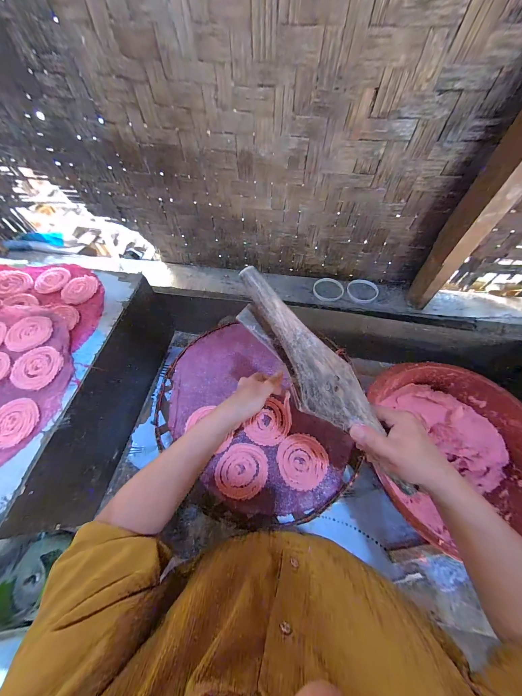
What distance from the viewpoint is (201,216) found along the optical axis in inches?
26.14

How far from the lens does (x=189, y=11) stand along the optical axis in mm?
360

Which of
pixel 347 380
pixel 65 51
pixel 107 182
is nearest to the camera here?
pixel 347 380

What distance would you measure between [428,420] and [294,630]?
0.51 metres

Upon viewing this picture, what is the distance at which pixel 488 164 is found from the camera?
448 millimetres

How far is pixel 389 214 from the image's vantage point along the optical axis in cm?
56.6

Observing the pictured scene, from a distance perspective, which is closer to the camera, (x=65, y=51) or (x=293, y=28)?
(x=293, y=28)

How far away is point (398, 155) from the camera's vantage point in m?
0.47

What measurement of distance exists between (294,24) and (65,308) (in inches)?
25.29

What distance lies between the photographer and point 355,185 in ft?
1.71

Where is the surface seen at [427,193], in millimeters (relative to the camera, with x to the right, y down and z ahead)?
(351, -325, 519)

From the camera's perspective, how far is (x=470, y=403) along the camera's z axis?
0.58 metres

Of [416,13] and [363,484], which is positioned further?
[363,484]

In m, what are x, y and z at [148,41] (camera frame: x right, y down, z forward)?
(-0.181, -0.491, 0.396)

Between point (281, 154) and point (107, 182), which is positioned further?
point (107, 182)

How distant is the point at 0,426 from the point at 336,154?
782 millimetres

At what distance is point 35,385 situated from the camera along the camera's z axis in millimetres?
457

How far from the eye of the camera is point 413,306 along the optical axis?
0.70 metres

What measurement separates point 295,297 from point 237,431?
44.3cm

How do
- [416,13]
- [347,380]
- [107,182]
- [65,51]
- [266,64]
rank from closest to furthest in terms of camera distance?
[347,380]
[416,13]
[266,64]
[65,51]
[107,182]

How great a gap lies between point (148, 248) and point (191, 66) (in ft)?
1.85

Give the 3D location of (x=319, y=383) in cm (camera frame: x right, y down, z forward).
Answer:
(6.5, 4.0, 27.4)

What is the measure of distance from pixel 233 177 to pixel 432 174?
40.9cm
